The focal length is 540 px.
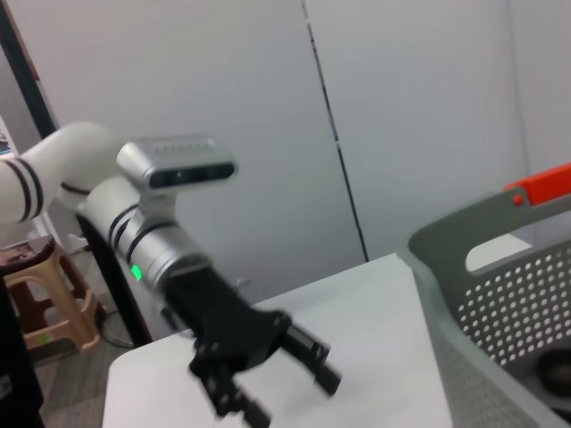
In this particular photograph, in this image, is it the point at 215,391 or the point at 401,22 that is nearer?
the point at 215,391

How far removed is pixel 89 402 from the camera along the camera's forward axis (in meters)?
1.921

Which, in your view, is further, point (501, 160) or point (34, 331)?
point (34, 331)

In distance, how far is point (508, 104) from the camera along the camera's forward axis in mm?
839

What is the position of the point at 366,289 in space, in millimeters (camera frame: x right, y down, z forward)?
(102, 97, 732)

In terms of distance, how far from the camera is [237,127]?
86.7 cm

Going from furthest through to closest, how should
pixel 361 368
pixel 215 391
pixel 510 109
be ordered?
pixel 510 109
pixel 361 368
pixel 215 391

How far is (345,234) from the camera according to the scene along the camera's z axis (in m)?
0.965

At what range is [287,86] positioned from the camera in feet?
2.835

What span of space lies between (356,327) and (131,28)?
52.8 cm

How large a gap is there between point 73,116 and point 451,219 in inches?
23.65

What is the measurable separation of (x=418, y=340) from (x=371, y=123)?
412 millimetres

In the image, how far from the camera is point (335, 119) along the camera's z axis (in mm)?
899

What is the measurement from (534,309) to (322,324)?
271 millimetres

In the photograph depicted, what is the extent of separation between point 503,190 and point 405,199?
491 millimetres

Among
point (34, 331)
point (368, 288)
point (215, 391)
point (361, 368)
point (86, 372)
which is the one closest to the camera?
point (215, 391)

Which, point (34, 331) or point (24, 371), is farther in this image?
point (34, 331)

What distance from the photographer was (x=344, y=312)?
27.31 inches

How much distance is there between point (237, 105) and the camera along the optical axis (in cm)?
85.7

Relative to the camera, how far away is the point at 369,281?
2.451 ft

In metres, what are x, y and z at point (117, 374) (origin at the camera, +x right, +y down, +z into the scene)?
(-0.226, 0.205, 0.710)

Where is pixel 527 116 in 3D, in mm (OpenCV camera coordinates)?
(355, -152, 818)

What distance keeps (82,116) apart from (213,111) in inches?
7.60
